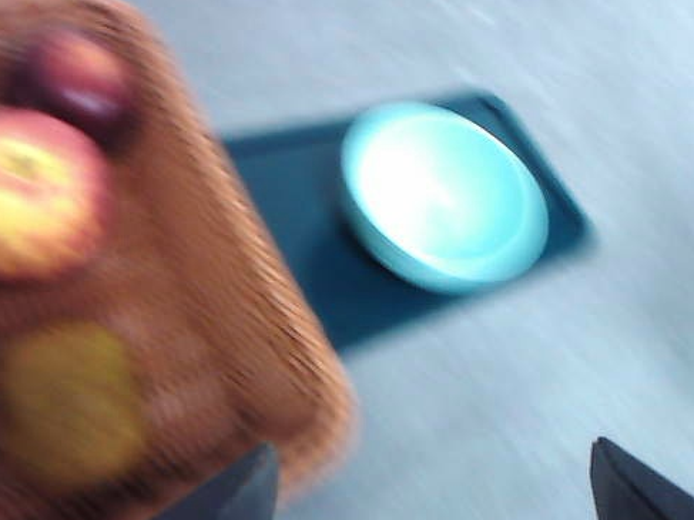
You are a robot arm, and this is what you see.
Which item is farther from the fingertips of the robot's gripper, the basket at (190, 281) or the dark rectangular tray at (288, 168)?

The dark rectangular tray

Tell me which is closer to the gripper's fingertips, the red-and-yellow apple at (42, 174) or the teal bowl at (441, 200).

The red-and-yellow apple

